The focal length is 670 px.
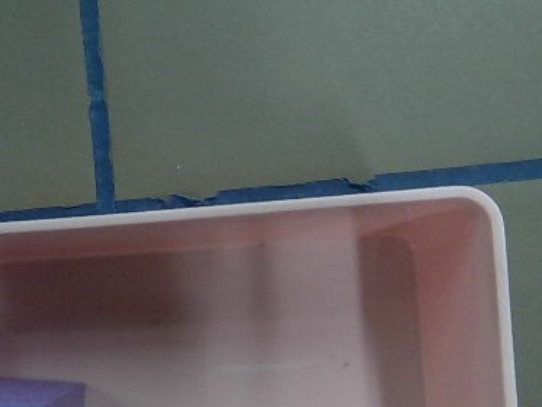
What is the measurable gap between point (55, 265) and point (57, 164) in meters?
0.05

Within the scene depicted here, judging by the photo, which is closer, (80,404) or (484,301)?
(484,301)

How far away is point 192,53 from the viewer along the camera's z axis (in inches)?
14.06

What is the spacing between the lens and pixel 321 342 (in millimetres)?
337

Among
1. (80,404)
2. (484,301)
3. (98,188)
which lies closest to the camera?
(484,301)

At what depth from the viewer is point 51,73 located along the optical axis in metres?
0.36

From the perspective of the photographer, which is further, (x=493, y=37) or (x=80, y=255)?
(x=493, y=37)

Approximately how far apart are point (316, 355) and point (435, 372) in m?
0.06

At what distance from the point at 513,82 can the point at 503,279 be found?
0.491 ft

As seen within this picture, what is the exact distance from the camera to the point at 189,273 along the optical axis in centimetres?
34.2

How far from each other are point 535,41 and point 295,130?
0.13 meters

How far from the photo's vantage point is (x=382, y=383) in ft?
1.10

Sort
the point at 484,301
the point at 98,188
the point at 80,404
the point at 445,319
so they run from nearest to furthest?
1. the point at 484,301
2. the point at 445,319
3. the point at 80,404
4. the point at 98,188

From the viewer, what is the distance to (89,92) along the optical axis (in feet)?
1.17

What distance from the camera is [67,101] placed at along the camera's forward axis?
35.5 centimetres

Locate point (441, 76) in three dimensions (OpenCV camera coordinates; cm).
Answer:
(8.6, -6.4, 35.4)

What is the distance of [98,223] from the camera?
24.3 cm

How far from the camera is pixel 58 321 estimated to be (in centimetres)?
34.0

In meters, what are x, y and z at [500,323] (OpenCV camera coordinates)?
(0.079, 0.041, 0.237)

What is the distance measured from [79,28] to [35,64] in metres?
0.03

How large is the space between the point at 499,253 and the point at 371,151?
122 mm

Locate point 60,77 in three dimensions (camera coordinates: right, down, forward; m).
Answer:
(-0.113, -0.068, 0.357)
